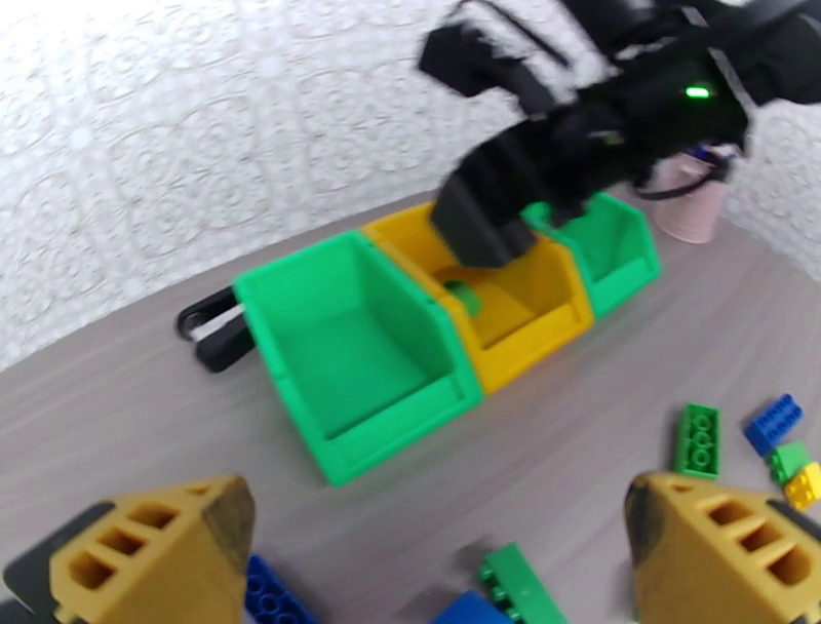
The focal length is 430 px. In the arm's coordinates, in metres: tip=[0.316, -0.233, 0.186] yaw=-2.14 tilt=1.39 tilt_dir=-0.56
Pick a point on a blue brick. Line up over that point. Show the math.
Blue brick: pixel (468, 610)
Spot straight below the gripper: (438, 609)
Gap right in the image ~ 0.015 m
Gap up in the image ~ -0.001 m
Image right, in the arm's axes = (cos(yaw), sin(yaw)) = (cos(-2.14), sin(-2.14)) = (-0.539, -0.842)
Image up, in the arm's axes = (-sin(yaw), cos(yaw)) = (0.842, -0.539)
Move = gap right * image right + gap up * image up = 0.015 * (-0.539, -0.842) + (-0.001) * (0.842, -0.539) = (-0.009, -0.012) m
Goal = tip + move = (0.316, -0.233) + (-0.009, -0.012) = (0.307, -0.245) m
Length of the move = sqrt((-0.009)**2 + (-0.012)**2) = 0.015 m
Lined up before the move (within 0.02 m)? 0.015 < 0.02, so yes
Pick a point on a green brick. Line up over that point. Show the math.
Green brick: pixel (699, 423)
Spot straight below the gripper: (438, 609)
Gap right in the image ~ 0.205 m
Gap up in the image ~ 0.114 m
Image right, in the arm's axes = (cos(yaw), sin(yaw)) = (cos(-2.14), sin(-2.14)) = (-0.539, -0.842)
Image up, in the arm's axes = (-sin(yaw), cos(yaw)) = (0.842, -0.539)
Move = gap right * image right + gap up * image up = 0.205 * (-0.539, -0.842) + 0.114 * (0.842, -0.539) = (-0.015, -0.234) m
Goal = tip + move = (0.316, -0.233) + (-0.015, -0.234) = (0.301, -0.467) m
Length of the move = sqrt((-0.015)**2 + (-0.234)**2) = 0.234 m
Lined up before the move (within 0.02 m)? 0.234 >= 0.02, so no
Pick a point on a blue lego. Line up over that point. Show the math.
Blue lego: pixel (768, 430)
Spot straight below the gripper: (438, 609)
Gap right in the image ~ 0.272 m
Gap up in the image ~ 0.089 m
Image right, in the arm's axes = (cos(yaw), sin(yaw)) = (cos(-2.14), sin(-2.14)) = (-0.539, -0.842)
Image up, in the arm's axes = (-sin(yaw), cos(yaw)) = (0.842, -0.539)
Move = gap right * image right + gap up * image up = 0.272 * (-0.539, -0.842) + 0.089 * (0.842, -0.539) = (-0.072, -0.277) m
Goal = tip + move = (0.316, -0.233) + (-0.072, -0.277) = (0.244, -0.510) m
Length of the move = sqrt((-0.072)**2 + (-0.277)**2) = 0.286 m
Lined up before the move (within 0.02 m)? 0.286 >= 0.02, so no
